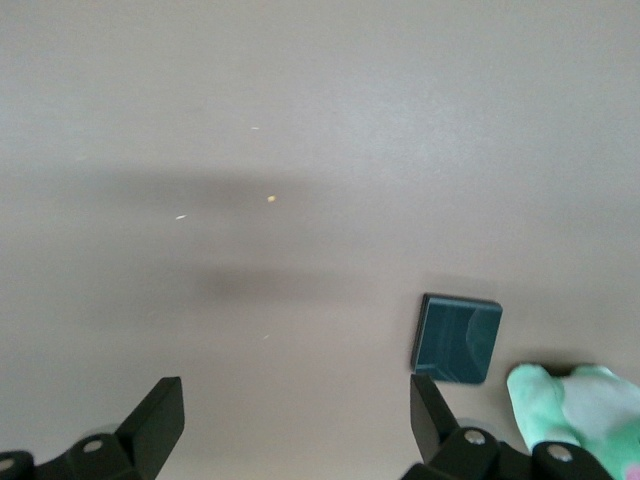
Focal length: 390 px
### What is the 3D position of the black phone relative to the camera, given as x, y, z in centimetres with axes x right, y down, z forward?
(12.7, 9.2, 36.5)

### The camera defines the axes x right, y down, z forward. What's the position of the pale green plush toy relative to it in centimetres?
(20.3, 13.1, 30.7)

